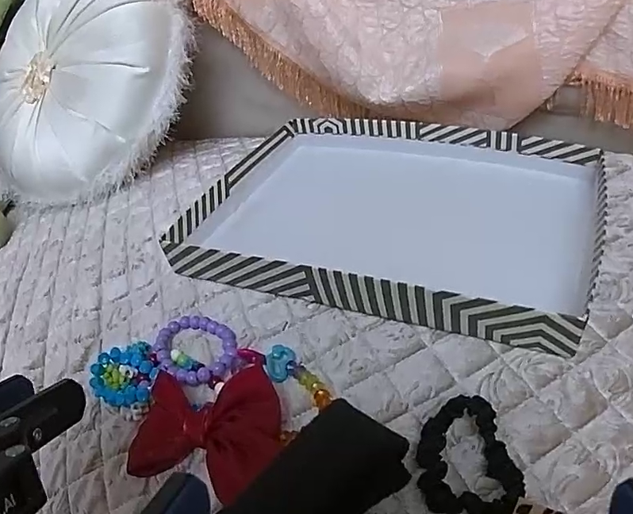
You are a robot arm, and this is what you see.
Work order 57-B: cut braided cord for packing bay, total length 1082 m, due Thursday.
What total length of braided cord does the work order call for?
The work order calls for 1082 m of braided cord.
If I'm looking through this camera, how far away is the surface at x=232, y=66? Roughly is fine.
64cm.
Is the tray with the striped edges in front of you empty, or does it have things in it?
It's empty
I need to know: is the black scrunchie seen at x=464, y=504 over 10cm from the camera? Answer yes or no.
Yes.
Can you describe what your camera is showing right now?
A shallow striped-edge tray sits on a pale quilted cover, with beaded bracelets, a dark red bow and a black scrunchie in front of it, and a round white cushion and pink fringed fabric behind.
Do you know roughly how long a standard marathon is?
About 42.2 kilometres
What is the range offset of the surface at x=48, y=189 behind the surface at x=576, y=192? Roughly is fine.
21cm.
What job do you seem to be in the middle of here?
It looks like I'm tidying small accessories, probably into a tray.
